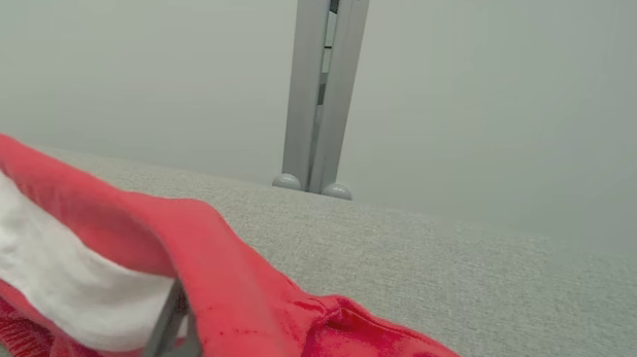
**Question:** How far is point column 101, row 308 away from point column 321, row 224, in millimeters?
**Answer:** 239 millimetres

**Question:** Any idea how far point column 631, row 315 is from point column 139, row 155, in millimeters?
**Answer:** 620 millimetres

**Question:** is the camera less than 200 millimetres away from point column 321, row 224
Answer yes or no.
**Answer:** no

**Question:** From where the camera sits, does point column 631, row 315 lie nearer than point column 606, row 97? Answer yes or no.
**Answer:** yes

**Question:** Report the depth value at point column 369, row 324. (in millimeters)
**Answer:** 231 millimetres

**Question:** In this picture, how far from the camera is point column 139, row 155, in millimeters?
**Answer:** 745 millimetres

**Question:** Find the depth of point column 124, row 105. (in millimeters)
**Answer:** 713 millimetres

